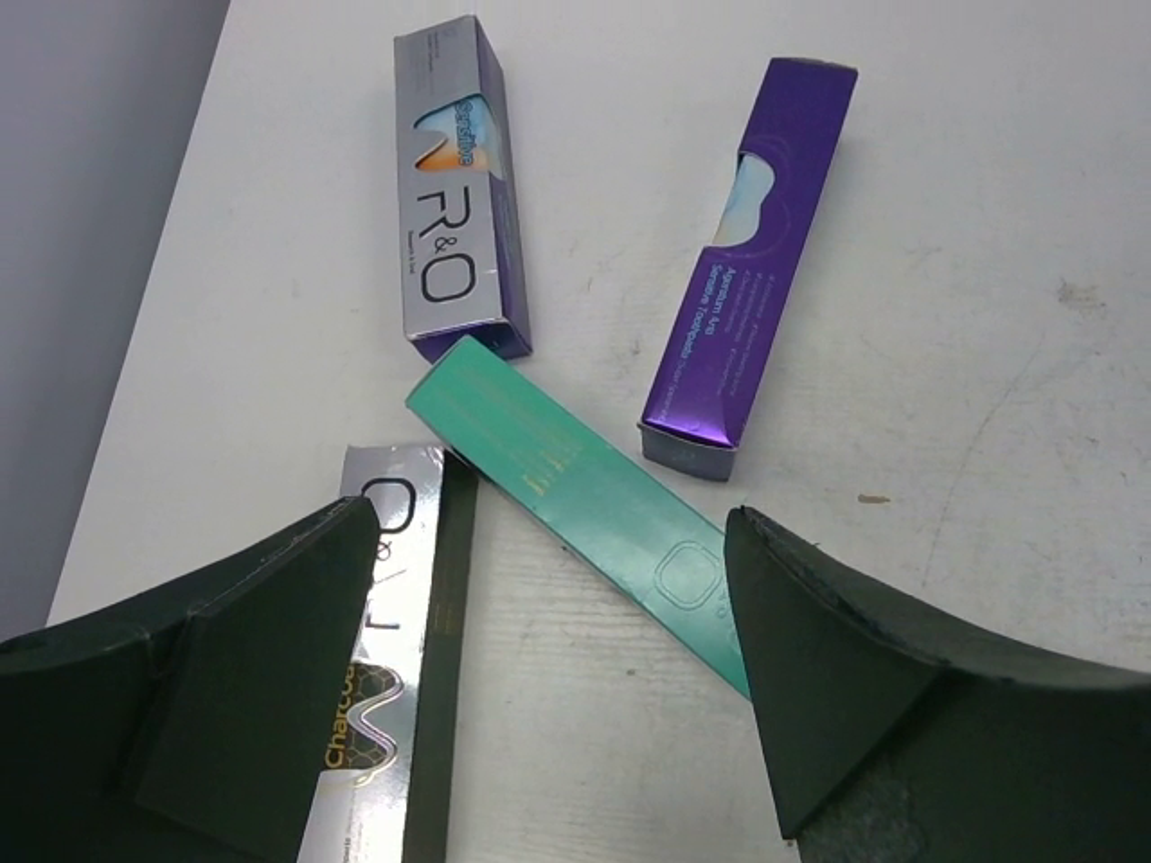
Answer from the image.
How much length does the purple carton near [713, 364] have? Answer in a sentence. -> I'd say 7.6 inches.
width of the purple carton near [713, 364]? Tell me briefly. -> Something like 1.5 inches.
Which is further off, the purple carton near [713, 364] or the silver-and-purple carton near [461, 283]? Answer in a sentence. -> The silver-and-purple carton is more distant.
